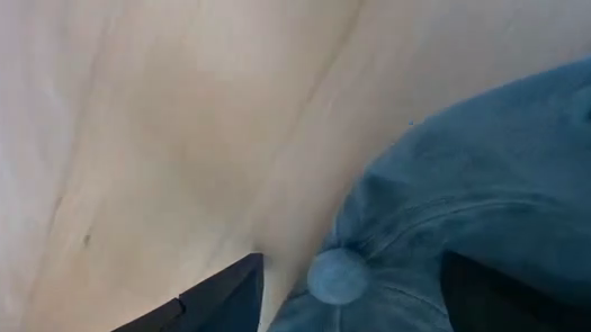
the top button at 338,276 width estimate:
1.6 cm
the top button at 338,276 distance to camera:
9.2 cm
